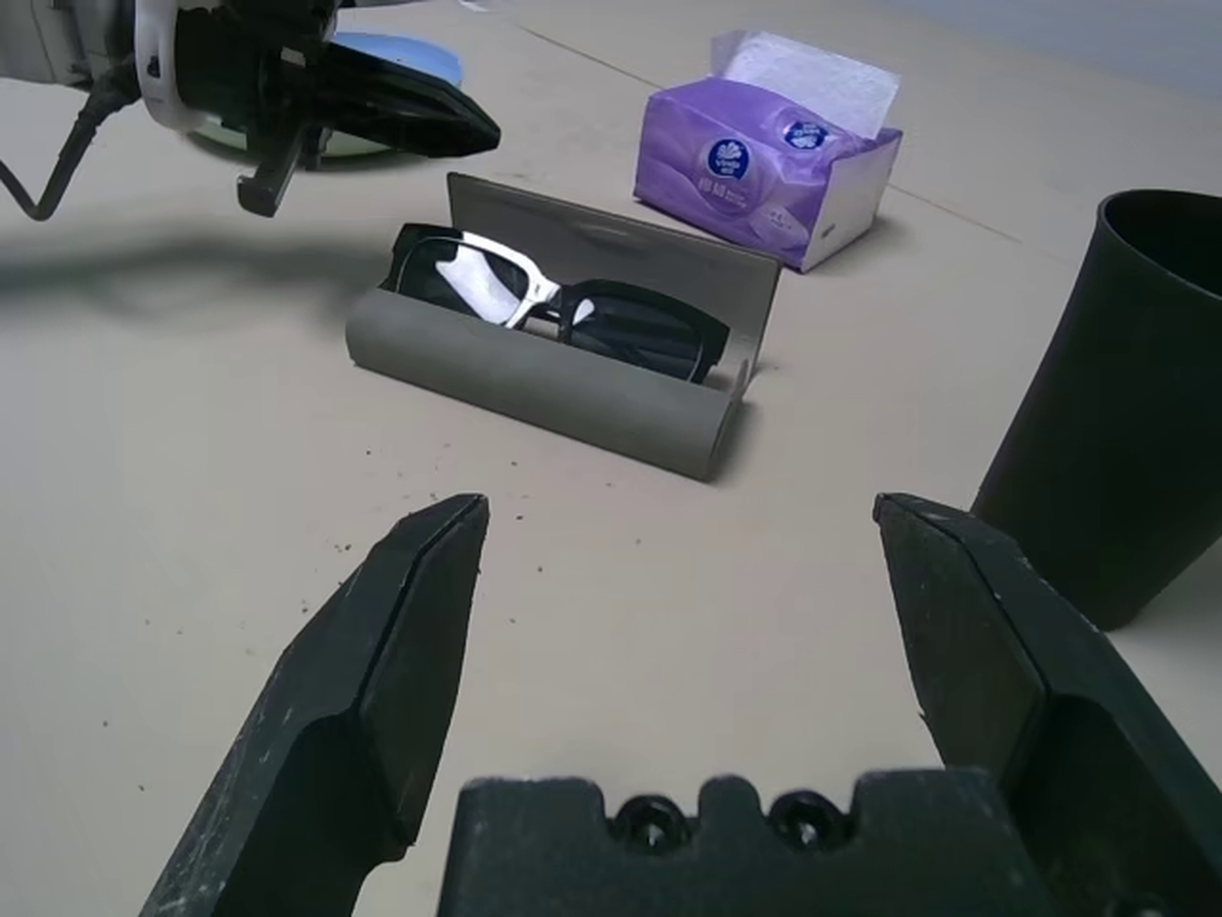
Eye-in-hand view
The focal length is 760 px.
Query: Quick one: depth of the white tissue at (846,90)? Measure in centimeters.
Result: Looks like 38.8 centimeters.
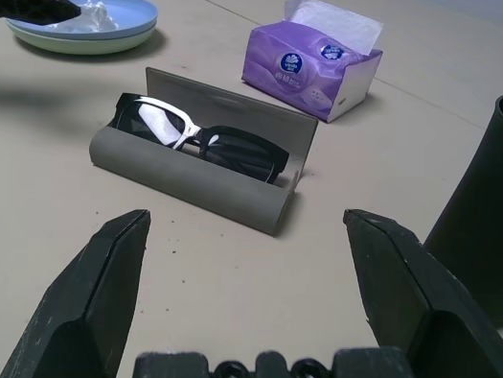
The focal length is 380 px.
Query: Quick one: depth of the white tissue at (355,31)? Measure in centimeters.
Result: Looks like 37.5 centimeters.
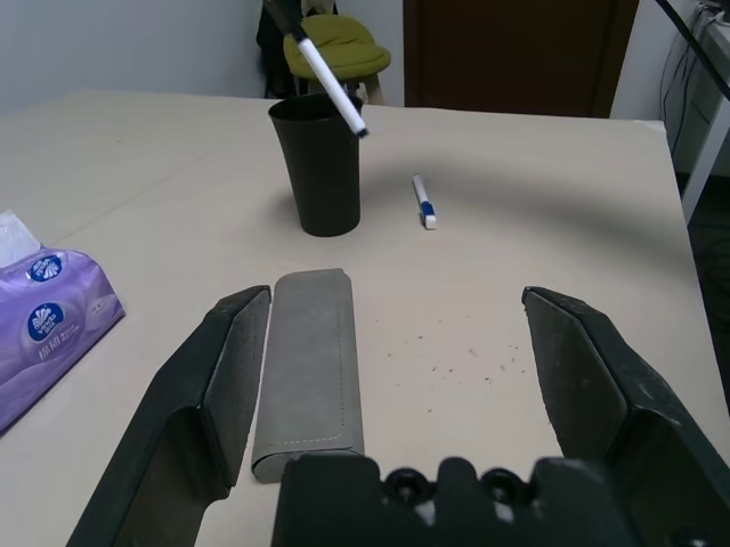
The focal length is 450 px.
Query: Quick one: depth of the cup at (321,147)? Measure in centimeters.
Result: Looks like 36.5 centimeters.
